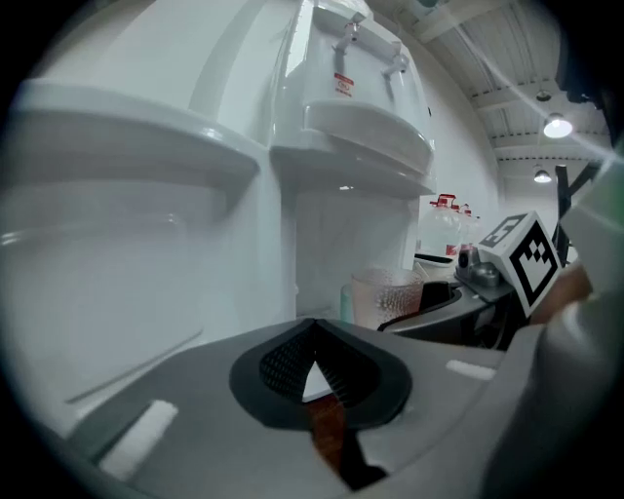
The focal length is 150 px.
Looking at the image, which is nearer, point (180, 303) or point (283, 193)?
point (180, 303)

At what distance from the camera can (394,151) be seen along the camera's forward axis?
0.149 metres

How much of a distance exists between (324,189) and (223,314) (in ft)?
0.617

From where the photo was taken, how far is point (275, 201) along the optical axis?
0.140 m

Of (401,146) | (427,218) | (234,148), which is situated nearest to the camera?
(234,148)

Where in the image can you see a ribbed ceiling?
[526, 89]

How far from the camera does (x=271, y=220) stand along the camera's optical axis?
13.9cm

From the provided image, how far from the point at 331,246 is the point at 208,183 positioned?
326mm

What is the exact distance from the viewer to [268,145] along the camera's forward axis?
11.6 cm

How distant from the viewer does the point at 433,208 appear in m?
0.771

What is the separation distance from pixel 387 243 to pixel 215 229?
0.324m

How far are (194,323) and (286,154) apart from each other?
0.587 feet

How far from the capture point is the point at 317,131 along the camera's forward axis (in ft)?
0.399

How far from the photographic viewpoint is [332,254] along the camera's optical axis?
1.310 feet

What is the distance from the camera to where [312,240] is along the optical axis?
1.213ft

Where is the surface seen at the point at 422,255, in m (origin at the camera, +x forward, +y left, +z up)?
(0.631, -0.537, -0.031)

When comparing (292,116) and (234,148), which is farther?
(292,116)

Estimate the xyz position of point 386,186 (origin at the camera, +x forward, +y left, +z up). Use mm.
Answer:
(214, -118, 103)
